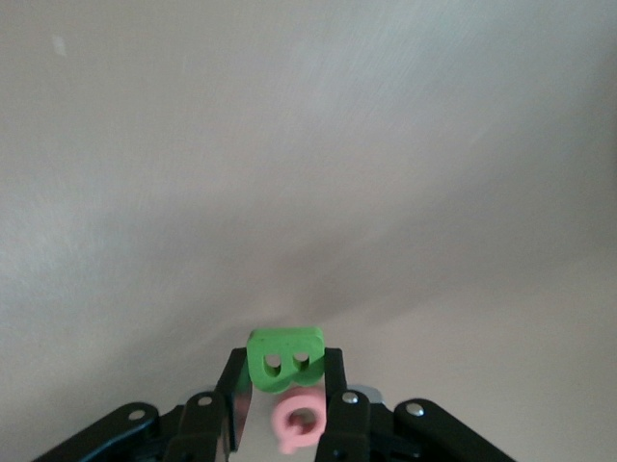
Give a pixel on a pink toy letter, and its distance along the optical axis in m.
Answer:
[298, 425], 0.193 m

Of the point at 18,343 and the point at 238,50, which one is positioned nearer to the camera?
the point at 238,50

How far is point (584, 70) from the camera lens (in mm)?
185

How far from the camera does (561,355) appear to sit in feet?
0.704

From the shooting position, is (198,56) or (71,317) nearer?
(198,56)

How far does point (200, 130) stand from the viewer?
0.180 metres

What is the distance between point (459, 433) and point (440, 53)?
0.538 feet

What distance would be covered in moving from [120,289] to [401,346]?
155 millimetres

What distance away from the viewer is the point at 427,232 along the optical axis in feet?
0.643

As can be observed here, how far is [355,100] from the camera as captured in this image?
0.181 meters

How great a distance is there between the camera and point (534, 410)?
0.724 ft

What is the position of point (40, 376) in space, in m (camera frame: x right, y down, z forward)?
(-0.146, 0.078, 0.200)

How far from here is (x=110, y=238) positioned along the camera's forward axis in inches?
7.39

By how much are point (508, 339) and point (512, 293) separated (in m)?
0.028

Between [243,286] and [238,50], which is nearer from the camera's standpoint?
[238,50]

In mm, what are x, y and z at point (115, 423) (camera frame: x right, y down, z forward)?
(-55, 54, 104)

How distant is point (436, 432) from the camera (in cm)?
9.7

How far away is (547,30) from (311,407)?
219 mm
